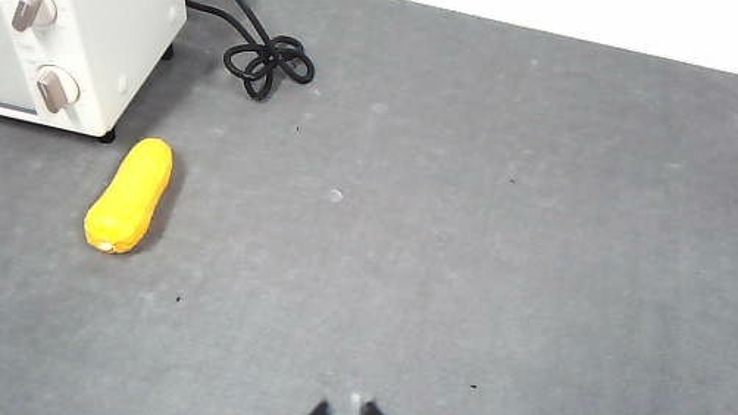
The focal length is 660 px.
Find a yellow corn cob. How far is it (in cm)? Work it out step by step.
Position in the image: (116, 222)
Endpoints: (111, 182), (154, 211)
Size in the image = sqrt((154 - 111)^2 + (211 - 182)^2) = 52 px
Physical size: about 4.1 cm
Depth = focal length * physical size / size in the image = 660 * 4.1 / 52 = 52.0 cm
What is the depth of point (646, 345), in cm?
55.7
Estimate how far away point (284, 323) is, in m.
0.537
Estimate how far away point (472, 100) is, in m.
0.733
